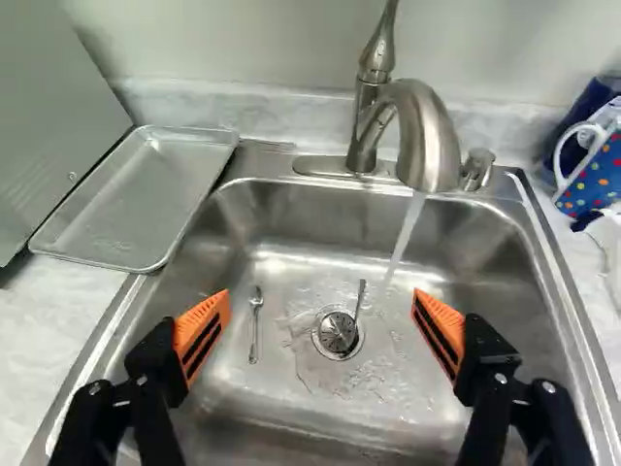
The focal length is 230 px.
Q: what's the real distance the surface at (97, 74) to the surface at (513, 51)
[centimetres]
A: Roughly 69.6cm.
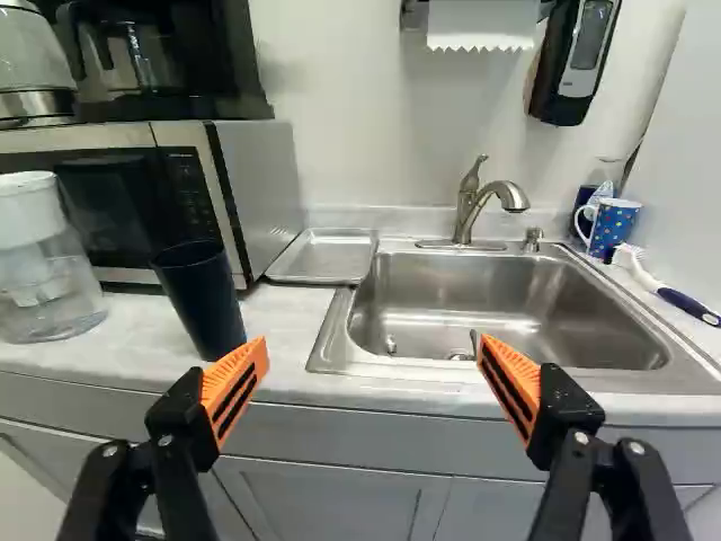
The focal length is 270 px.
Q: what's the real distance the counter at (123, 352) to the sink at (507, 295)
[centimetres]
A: Roughly 87.8cm.
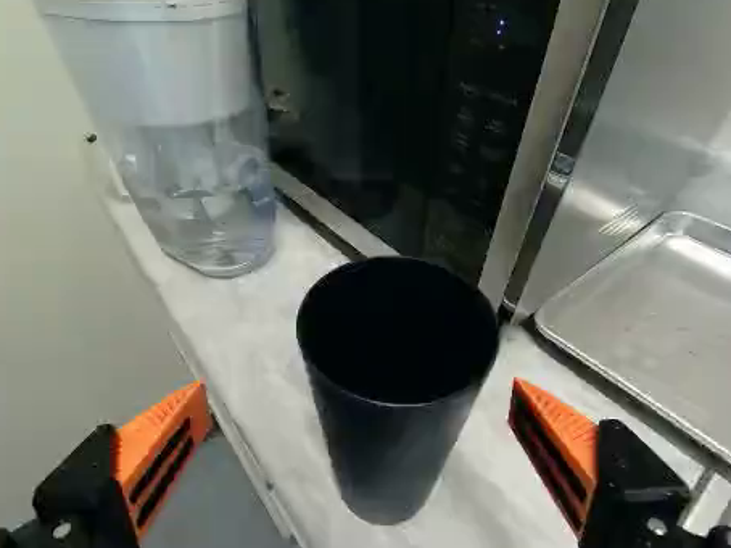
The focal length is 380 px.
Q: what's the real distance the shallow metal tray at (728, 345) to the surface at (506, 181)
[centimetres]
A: Roughly 31.9cm.
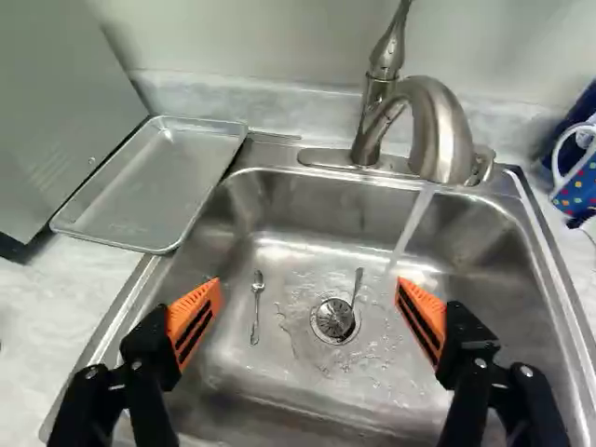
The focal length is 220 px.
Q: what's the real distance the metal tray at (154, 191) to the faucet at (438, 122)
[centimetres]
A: Roughly 45.8cm.
